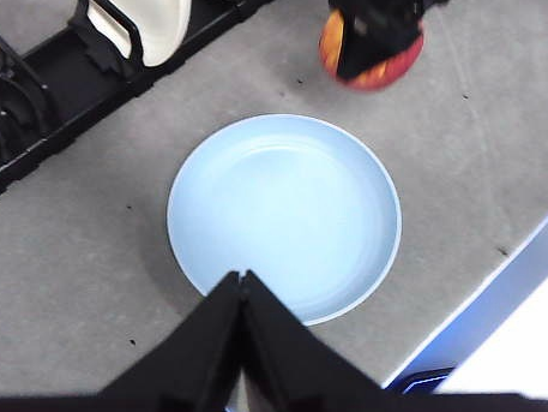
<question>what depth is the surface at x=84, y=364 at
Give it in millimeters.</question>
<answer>439 millimeters from the camera.</answer>
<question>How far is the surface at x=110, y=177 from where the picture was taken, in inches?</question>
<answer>It's 20.2 inches away.</answer>
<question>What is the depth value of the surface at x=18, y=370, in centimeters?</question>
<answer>Close to 43.6 centimeters.</answer>
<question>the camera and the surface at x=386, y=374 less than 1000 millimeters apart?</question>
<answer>yes</answer>
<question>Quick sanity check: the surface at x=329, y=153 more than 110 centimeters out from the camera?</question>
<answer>no</answer>
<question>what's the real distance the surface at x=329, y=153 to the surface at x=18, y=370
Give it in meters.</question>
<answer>Straight line: 0.325 meters.</answer>
